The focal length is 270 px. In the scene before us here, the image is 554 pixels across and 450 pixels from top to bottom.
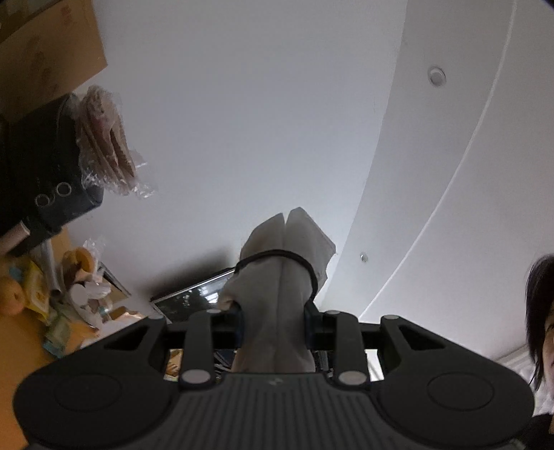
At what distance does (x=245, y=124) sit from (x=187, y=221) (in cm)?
50.1

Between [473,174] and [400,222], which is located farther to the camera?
[400,222]

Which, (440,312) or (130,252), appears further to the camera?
(440,312)

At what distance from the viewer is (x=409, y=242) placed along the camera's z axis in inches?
60.04

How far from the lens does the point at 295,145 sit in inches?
46.78

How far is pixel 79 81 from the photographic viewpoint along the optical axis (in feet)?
1.61

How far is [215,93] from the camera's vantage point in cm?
83.8

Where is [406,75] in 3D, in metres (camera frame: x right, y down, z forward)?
(0.693, -0.809, 1.151)

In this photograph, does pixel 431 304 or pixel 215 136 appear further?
pixel 431 304

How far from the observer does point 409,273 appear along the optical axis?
1597 mm

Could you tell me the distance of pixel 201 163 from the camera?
39.43 inches

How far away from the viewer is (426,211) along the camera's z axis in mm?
1356

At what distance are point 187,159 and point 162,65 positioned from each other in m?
0.38

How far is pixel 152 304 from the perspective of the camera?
4.610ft

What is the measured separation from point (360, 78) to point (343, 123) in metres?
0.26

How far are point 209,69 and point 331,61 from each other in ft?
1.74

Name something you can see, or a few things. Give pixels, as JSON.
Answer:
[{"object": "rolled-up white fabric shopping bag", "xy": [281, 291]}, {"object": "thin black elastic band", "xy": [276, 253]}]

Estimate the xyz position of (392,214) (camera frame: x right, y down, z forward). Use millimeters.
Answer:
(735, -73, 1587)
